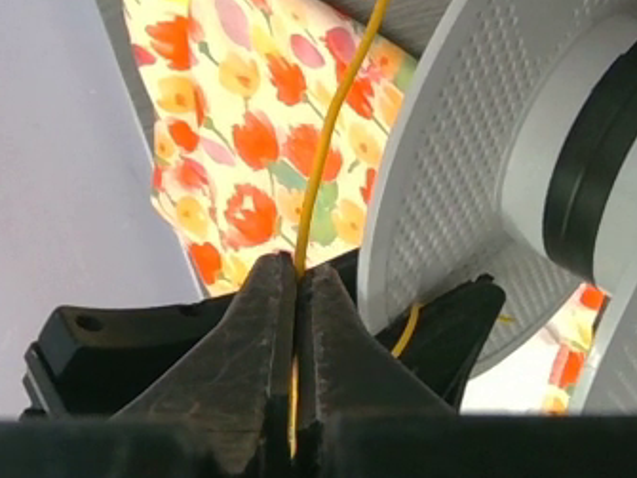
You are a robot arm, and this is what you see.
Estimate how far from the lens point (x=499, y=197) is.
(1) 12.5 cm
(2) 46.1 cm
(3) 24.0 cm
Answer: (3)
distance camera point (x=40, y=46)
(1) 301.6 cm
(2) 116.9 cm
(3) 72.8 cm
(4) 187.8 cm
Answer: (3)
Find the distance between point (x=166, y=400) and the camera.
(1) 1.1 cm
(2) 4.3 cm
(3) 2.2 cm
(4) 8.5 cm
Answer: (4)
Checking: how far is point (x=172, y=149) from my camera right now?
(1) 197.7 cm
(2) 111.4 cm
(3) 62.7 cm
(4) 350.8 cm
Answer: (3)
